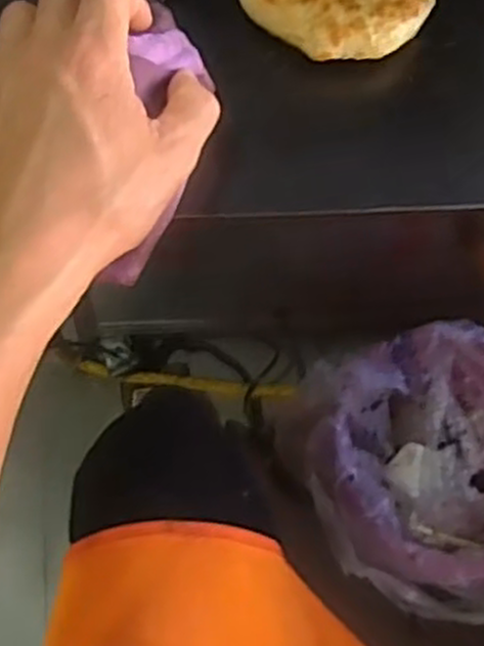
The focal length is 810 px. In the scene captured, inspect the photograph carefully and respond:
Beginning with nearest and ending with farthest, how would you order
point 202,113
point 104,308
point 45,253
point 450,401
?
point 45,253 < point 202,113 < point 450,401 < point 104,308

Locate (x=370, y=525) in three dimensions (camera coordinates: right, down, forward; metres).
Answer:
(0.123, 0.193, 0.819)

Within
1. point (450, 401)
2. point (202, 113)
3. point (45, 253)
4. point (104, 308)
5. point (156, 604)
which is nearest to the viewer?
point (45, 253)

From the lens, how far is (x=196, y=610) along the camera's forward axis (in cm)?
49.8

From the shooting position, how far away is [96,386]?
1037 millimetres

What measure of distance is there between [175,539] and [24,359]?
23.4 centimetres

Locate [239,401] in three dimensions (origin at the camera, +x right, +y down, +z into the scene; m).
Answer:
(-0.004, 0.099, 1.060)

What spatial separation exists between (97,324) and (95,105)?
66.8cm

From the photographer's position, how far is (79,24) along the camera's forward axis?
332 mm

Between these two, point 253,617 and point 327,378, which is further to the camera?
point 327,378

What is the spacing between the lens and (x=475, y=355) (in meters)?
0.914

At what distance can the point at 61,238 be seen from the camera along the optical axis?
12.38 inches

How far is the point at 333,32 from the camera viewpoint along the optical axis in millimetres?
391

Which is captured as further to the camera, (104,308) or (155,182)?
(104,308)

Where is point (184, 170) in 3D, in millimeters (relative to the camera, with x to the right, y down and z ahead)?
(-25, -68, 353)

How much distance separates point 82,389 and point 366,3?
28.56 inches

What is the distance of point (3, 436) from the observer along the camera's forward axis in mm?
324

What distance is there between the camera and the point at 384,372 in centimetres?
87.8

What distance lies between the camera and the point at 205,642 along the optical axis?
1.624 feet

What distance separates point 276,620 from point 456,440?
0.427 metres

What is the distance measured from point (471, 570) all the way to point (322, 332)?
0.376 metres

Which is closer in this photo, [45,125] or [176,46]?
[45,125]

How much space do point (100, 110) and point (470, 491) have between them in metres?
0.670
